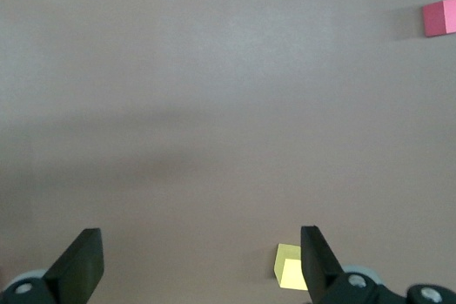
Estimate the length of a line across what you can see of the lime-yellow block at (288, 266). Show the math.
Actual size ~ 8.1 cm
Endpoints: (285, 244), (292, 288)
Size in pixels = sqrt((292 - 285)**2 + (288 - 244)**2) = 45 px
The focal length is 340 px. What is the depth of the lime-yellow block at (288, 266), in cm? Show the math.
Depth = focal length * actual size / size in pixels = 340 * 8.1 / 45 = 61.2 cm
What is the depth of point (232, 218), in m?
0.67
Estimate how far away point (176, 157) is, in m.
0.65
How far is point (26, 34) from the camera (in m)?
0.61
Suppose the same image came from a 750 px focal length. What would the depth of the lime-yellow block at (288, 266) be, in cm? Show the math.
Depth = focal length * actual size / size in pixels = 750 * 8.1 / 45 = 135.0 cm
